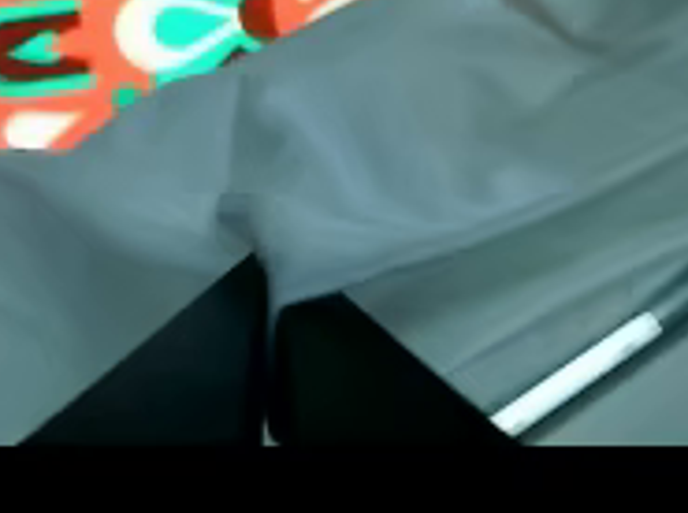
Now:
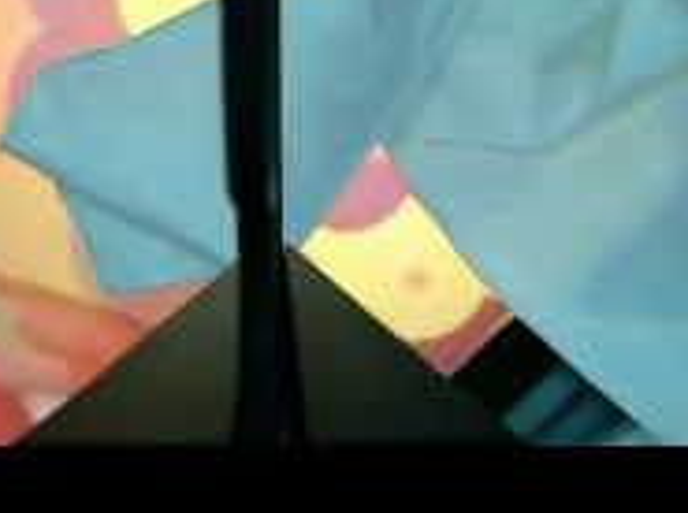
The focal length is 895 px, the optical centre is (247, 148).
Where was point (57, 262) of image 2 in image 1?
out of view
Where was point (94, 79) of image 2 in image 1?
out of view
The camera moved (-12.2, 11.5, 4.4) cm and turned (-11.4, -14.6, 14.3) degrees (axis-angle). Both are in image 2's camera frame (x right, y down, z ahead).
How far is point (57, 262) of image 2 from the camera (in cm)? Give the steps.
In image 1: out of view, so can't triangulate
Depth ≈ 40.7 cm
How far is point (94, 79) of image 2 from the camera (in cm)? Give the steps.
In image 1: out of view, so can't triangulate
Depth ≈ 38.7 cm
